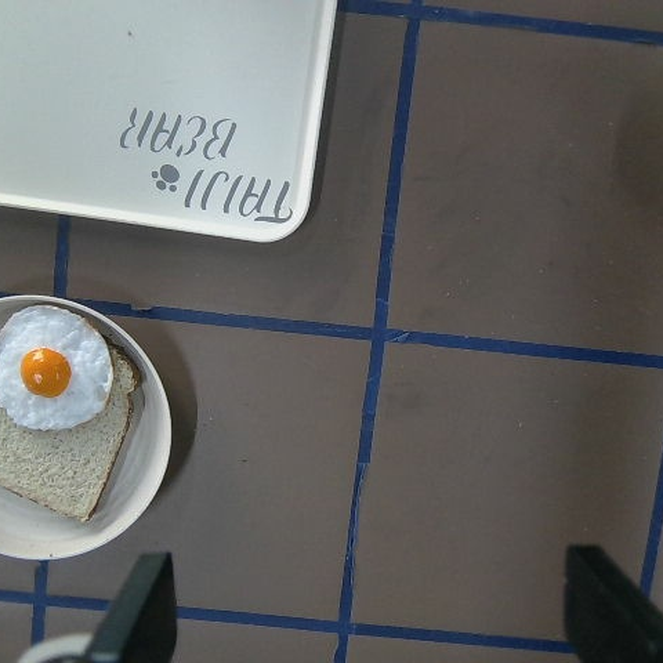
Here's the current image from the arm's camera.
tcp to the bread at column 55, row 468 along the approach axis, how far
31.5 cm more.
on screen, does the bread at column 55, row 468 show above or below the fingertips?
The bread at column 55, row 468 appears above the fingertips in the 2D image.
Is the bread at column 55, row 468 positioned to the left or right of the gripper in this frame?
Left, as far as I can tell.
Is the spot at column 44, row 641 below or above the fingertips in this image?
In the image, the spot at column 44, row 641 is below the fingertips.
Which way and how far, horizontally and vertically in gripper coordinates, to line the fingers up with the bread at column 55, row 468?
You'd move 21.0 cm to the left and 7.4 cm down.
